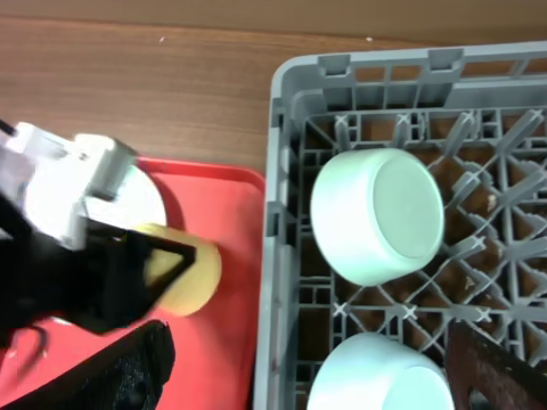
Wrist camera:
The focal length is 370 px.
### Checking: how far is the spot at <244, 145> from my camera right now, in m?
0.436

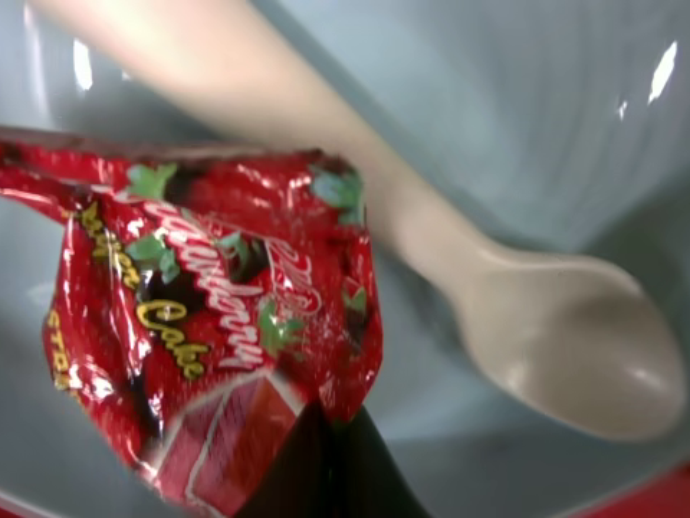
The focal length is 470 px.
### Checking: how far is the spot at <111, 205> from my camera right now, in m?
0.069

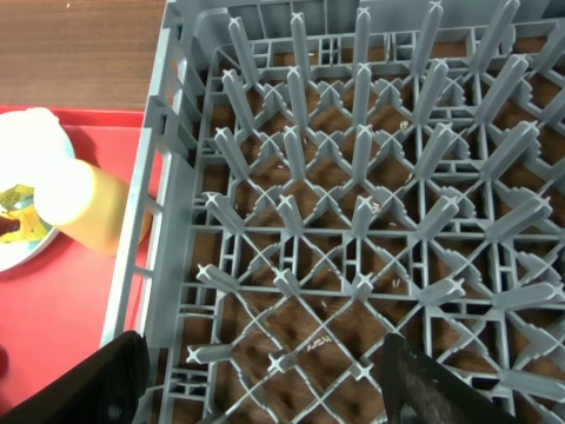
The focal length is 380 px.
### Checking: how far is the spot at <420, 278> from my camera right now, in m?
0.314

